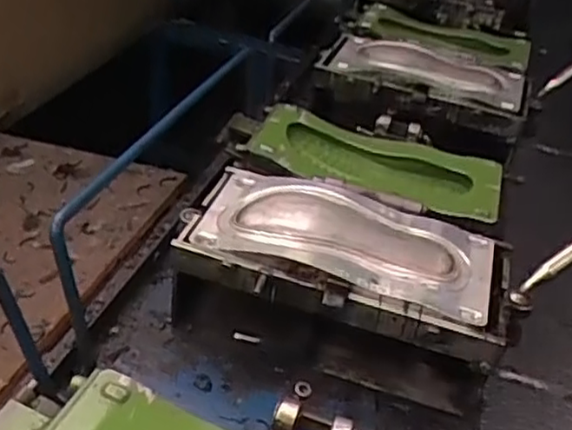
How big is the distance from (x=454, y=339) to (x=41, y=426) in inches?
17.80

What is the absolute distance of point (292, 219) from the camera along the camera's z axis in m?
0.844

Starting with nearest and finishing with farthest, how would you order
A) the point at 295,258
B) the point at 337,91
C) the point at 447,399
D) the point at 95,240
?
the point at 295,258
the point at 447,399
the point at 95,240
the point at 337,91

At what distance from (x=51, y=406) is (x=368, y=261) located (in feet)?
1.299

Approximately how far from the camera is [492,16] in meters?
1.977

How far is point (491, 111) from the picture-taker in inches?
52.34

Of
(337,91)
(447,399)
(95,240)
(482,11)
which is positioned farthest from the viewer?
(482,11)

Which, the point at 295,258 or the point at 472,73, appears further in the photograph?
the point at 472,73

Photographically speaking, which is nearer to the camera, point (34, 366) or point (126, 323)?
point (34, 366)

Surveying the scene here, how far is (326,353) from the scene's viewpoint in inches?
35.69

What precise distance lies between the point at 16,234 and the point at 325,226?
0.508 meters

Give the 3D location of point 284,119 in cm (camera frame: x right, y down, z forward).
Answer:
(-0.3, -14.9, 107.6)

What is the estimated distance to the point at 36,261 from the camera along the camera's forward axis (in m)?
0.985

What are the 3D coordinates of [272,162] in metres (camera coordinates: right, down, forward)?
(-0.020, -0.075, 0.993)

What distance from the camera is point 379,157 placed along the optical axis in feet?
3.630

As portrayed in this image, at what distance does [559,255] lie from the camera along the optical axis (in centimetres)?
83.3

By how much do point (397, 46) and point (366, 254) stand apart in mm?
758

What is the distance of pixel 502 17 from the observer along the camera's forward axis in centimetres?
204.1

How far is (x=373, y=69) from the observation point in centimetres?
133.7

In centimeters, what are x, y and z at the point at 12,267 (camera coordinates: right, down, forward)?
(-40.0, 7.6, 98.7)

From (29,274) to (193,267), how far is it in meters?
0.296

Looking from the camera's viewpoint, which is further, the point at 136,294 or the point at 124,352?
the point at 136,294

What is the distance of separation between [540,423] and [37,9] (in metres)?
1.582
